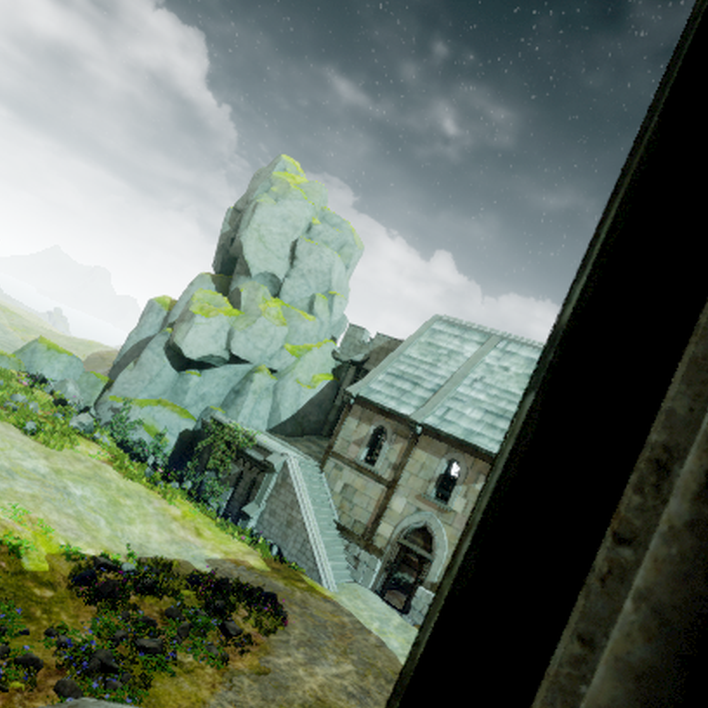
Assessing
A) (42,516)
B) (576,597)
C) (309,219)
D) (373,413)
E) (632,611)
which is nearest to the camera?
(632,611)

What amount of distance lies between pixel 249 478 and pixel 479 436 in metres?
10.7

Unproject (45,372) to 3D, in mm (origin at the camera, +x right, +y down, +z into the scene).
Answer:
(-16421, 1059, 29439)

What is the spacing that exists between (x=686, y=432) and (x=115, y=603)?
15487 millimetres

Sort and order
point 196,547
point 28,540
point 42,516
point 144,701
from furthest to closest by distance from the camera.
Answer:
point 196,547
point 42,516
point 28,540
point 144,701

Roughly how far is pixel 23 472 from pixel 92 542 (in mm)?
3417

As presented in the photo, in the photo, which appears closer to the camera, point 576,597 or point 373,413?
point 576,597

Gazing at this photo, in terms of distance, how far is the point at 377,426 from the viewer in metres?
25.7

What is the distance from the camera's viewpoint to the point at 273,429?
30311 millimetres

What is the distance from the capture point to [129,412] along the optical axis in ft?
91.9

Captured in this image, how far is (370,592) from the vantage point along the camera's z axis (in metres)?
22.9

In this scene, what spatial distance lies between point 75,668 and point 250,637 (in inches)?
205

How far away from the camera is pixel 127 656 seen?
11556 mm

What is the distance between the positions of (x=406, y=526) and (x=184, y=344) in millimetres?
14778

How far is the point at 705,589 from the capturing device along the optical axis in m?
0.40

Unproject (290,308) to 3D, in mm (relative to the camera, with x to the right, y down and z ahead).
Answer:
(-3798, -2628, 33266)

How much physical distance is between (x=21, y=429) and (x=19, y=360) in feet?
36.6

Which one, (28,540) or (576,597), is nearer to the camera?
(576,597)

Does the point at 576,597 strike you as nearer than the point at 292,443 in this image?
Yes

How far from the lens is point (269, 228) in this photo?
34.9 m

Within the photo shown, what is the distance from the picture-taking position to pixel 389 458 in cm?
2484

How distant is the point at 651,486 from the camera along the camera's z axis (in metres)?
0.57

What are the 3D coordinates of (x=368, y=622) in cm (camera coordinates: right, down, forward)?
(53, 996, 1995)
